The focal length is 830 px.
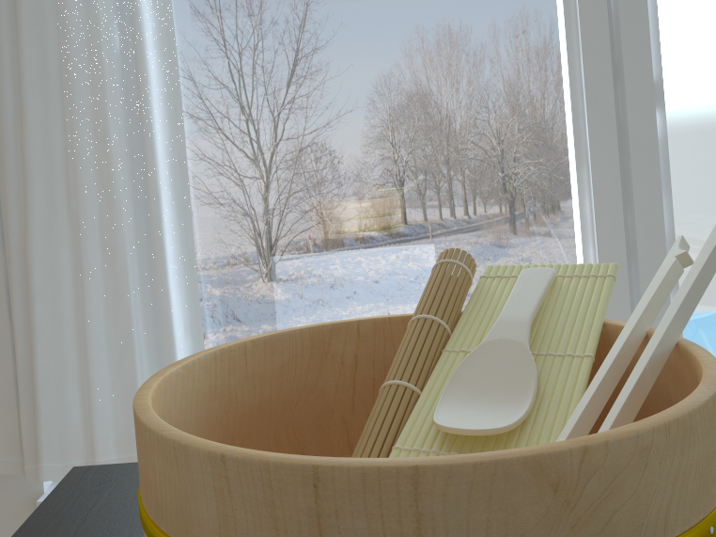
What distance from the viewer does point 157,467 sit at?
1.54 feet

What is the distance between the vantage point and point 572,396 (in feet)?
1.94

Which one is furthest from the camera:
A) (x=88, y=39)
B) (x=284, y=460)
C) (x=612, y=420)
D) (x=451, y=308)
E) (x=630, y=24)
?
(x=630, y=24)

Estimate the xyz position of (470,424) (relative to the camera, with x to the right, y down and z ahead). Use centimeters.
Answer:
(7, 10, 57)

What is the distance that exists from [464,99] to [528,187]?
25cm

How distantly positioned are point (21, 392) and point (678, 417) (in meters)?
1.58

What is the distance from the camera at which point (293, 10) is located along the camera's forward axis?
187 cm

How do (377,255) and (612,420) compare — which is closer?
(612,420)

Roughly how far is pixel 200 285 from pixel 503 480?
5.28ft

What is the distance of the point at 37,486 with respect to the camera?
6.22 ft

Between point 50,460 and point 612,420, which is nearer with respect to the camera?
point 612,420

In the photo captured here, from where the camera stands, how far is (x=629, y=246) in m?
1.97

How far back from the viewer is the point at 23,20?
5.46ft

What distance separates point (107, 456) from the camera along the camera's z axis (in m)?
1.76

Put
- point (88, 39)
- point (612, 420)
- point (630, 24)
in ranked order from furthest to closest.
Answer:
point (630, 24) → point (88, 39) → point (612, 420)

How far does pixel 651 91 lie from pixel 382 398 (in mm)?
1479

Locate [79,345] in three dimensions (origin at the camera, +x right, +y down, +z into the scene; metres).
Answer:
(-0.59, 0.16, 1.75)

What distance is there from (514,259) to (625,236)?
10.4 inches

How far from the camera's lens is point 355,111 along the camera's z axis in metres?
1.90

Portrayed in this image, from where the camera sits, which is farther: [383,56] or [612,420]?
[383,56]

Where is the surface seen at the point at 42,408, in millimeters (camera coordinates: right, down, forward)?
(-651, 288, 1721)

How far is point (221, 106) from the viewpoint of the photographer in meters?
1.89

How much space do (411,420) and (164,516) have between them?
0.66 ft
